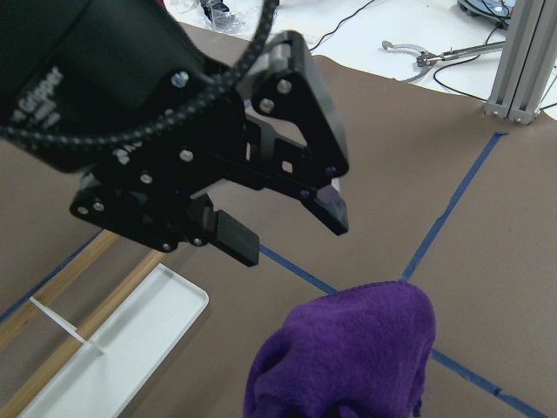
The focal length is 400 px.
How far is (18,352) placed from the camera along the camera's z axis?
1.630ft

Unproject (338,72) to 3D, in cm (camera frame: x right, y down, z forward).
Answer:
(11.1, -25.3, 75.3)

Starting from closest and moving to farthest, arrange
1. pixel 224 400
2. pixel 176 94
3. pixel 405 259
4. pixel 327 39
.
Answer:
pixel 176 94 < pixel 224 400 < pixel 405 259 < pixel 327 39

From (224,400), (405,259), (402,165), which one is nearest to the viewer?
(224,400)

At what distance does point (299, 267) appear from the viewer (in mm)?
505

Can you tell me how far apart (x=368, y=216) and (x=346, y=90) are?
0.935 ft

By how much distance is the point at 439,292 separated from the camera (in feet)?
1.488

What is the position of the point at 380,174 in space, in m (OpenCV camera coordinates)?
(0.145, -0.048, 0.578)

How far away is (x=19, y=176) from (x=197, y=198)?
0.649 meters

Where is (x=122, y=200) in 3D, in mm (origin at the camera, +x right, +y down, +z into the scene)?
(-82, -4, 211)

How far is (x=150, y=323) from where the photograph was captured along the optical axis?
0.492 meters

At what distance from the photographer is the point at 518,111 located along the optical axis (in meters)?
0.575

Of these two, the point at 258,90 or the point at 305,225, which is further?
the point at 305,225

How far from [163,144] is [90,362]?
0.393 m

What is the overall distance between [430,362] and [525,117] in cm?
38.6

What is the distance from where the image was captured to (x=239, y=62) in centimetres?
15.9

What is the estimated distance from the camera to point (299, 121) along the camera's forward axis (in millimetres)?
178

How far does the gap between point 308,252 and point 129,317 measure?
0.782ft

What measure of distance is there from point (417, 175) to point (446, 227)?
0.095 meters

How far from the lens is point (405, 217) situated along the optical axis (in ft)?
1.722

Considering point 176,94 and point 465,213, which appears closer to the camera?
point 176,94

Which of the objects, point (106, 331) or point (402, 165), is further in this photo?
point (402, 165)

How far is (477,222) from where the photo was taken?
0.501 meters
